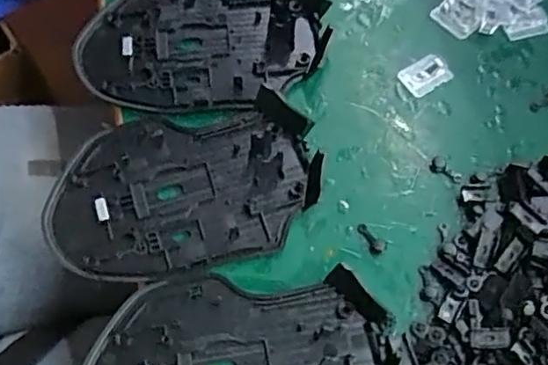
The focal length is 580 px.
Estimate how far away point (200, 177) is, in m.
0.24
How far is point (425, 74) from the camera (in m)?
0.26
